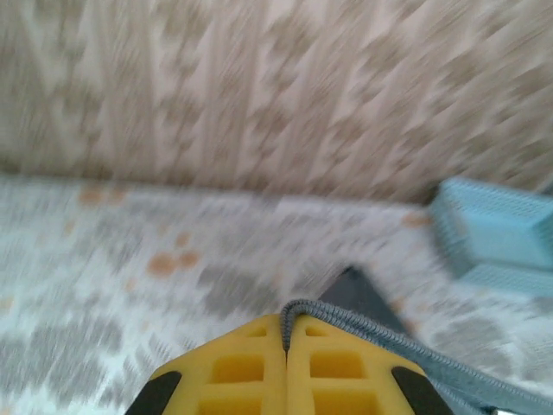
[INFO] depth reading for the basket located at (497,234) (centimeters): 73.6
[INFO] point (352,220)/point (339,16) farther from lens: point (352,220)
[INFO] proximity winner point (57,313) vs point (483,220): point (57,313)
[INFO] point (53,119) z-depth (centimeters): 49.6
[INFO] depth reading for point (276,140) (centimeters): 58.5
